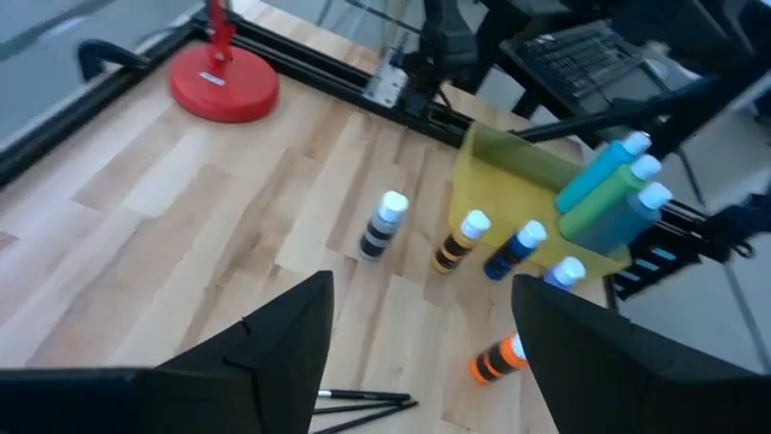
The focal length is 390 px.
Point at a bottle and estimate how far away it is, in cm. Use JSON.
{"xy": [619, 154], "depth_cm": 55.4}
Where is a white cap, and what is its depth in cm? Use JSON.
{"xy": [475, 224], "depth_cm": 43.4}
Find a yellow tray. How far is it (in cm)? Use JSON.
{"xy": [510, 176], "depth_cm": 66.1}
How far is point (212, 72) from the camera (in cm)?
54.0
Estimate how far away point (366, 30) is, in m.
2.433
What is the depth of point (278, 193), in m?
0.492
